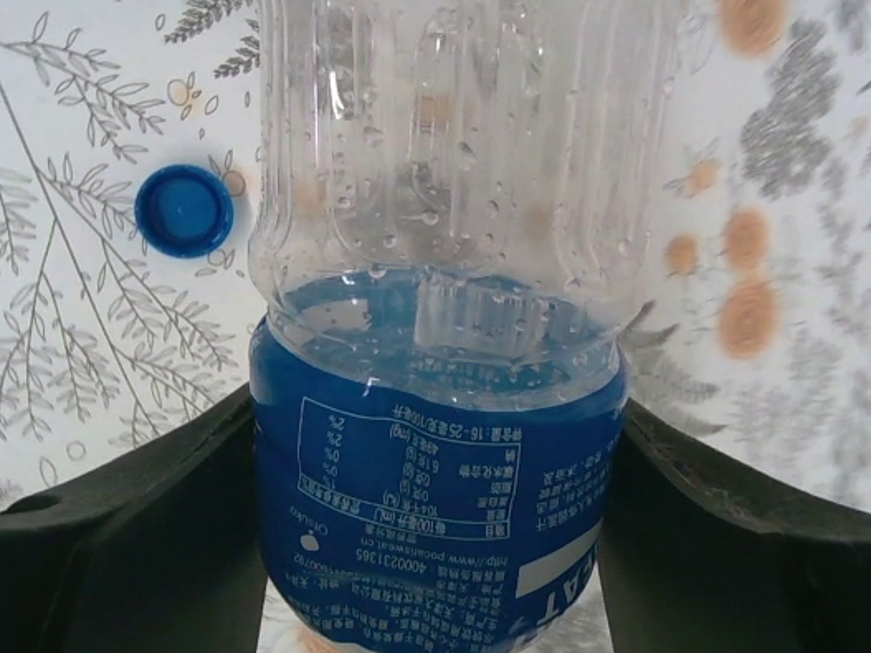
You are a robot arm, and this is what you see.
the floral counter at (837, 157) vs the blue-labelled bottle at (437, 480) closest ... the blue-labelled bottle
the blue cap at (184, 212) physical width ... 3.1cm
sensor-to-blue cap at (184, 212) distance ... 21.9cm
